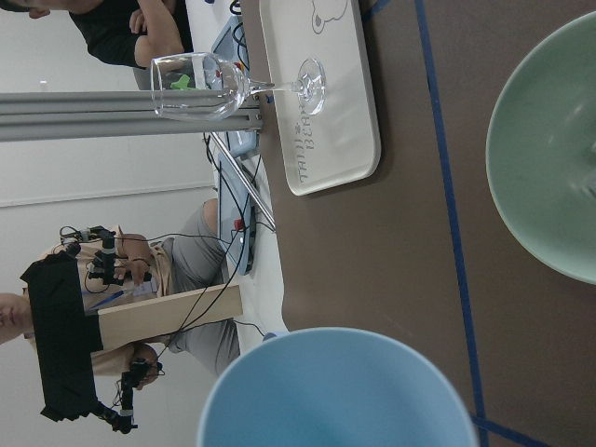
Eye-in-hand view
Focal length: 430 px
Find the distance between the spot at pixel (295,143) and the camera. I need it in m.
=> approx. 0.62 m
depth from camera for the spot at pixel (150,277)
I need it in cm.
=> approx. 145 cm
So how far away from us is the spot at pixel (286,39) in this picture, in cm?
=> approx. 59 cm
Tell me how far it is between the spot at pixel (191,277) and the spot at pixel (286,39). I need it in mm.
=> approx. 1153 mm
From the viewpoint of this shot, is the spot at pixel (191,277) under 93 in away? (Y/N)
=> Y
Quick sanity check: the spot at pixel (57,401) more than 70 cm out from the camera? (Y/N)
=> Y
